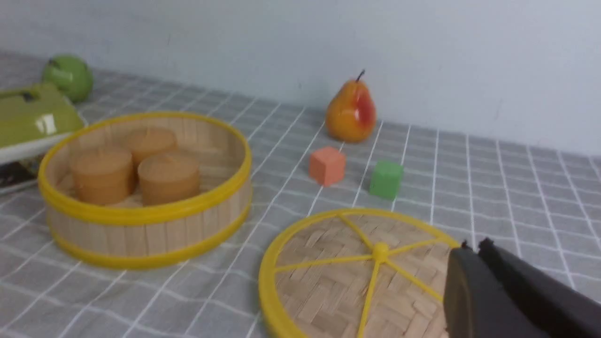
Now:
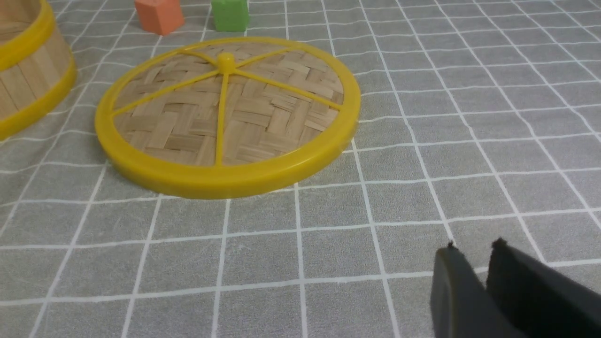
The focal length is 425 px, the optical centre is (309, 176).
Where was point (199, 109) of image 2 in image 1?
[348, 292]
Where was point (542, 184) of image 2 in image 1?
out of view
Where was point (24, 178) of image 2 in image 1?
[194, 308]
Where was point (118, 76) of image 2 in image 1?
[282, 221]
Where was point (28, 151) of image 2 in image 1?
[201, 278]
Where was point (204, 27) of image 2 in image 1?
[358, 186]
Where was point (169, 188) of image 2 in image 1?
out of view
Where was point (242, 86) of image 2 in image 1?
[389, 278]
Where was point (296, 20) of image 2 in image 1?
[441, 200]
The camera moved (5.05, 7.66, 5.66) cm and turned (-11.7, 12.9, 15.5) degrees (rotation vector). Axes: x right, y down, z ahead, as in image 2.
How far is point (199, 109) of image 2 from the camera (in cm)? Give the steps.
In image 1: (348, 292)
Lens distortion: small
With the camera's turn undone = (348, 292) rotated by (11.7, -12.9, -15.5) degrees = (270, 202)
Shift in y = 202 − 109 = 93 px
Pixels from centre = 202 − 176 = 26 px
Depth = (focal length × move down − pixels from centre × move ahead) ÷ shift = (425 × 7.66 − 26 × 5.66) ÷ 93 = (3255.5 − 147.16) ÷ 93 = 3108.34 ÷ 93 = 33.4 cm
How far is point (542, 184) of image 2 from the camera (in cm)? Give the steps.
In image 1: out of view, so can't triangulate
Depth by eye ≈ 30.7 cm
